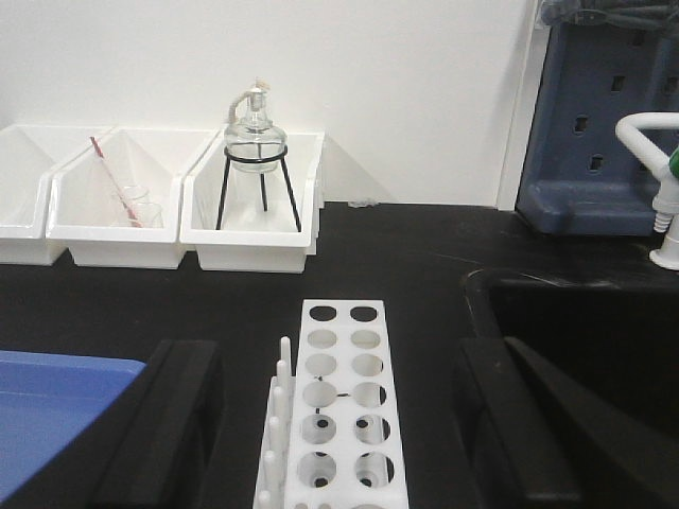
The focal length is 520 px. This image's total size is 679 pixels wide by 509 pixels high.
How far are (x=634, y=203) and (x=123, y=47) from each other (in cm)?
74.2

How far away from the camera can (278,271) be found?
66.1 cm

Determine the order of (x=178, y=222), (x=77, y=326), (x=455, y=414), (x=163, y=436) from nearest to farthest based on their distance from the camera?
1. (x=163, y=436)
2. (x=455, y=414)
3. (x=77, y=326)
4. (x=178, y=222)

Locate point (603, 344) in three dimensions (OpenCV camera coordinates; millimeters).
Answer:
(334, 133, 675)

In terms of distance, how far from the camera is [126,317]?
583mm

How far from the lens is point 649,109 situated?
0.72 m

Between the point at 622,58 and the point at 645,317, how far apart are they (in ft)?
1.09

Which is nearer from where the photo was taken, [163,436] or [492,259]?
[163,436]

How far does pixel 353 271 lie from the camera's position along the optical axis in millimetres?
666

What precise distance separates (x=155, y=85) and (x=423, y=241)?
44.5 cm

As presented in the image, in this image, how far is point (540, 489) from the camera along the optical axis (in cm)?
7.5

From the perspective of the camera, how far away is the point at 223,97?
76.5cm

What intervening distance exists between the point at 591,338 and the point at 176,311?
510 millimetres

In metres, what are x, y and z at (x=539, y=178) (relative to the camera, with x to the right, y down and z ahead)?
(0.292, -0.090, 0.774)

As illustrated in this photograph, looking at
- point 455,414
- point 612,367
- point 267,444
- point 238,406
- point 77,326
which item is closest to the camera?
point 455,414

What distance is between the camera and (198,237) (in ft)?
2.02

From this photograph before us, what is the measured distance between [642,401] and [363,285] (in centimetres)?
41.5

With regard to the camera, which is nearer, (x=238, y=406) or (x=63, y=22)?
(x=238, y=406)

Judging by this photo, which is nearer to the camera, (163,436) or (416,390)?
(163,436)

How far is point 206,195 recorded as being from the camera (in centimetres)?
67.3

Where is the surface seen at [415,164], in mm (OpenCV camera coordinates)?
(115, -115, 806)

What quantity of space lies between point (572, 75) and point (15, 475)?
746 mm

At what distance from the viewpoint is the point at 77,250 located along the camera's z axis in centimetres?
65.2
